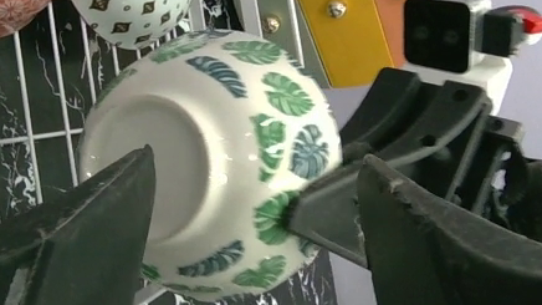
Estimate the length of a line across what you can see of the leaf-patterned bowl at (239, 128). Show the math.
Real size ≈ 10.3 cm
Opposite edges: (153, 53), (289, 276)
Size in the image = √((289 − 153)² + (276 − 53)²) = 261 px
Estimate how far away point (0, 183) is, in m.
0.291
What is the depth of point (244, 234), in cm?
17.3
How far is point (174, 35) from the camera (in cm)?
48.3
